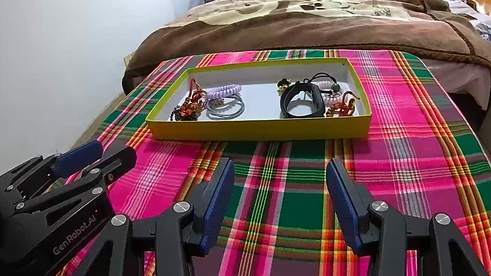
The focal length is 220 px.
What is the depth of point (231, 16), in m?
0.934
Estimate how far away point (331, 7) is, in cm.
102.1
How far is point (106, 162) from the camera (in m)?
0.117
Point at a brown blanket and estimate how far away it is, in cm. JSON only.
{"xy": [407, 25], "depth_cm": 75.6}
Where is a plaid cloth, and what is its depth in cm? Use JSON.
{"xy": [281, 270], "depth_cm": 13.6}
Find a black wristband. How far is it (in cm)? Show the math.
Pixel: (295, 89)
Edges: (280, 99), (323, 99)
Size in pixels = 323 - 280 = 43 px
Physical size ≈ 5.6 cm
Depth = focal length * physical size / size in pixels = 220 * 5.6 / 43 = 28.7 cm
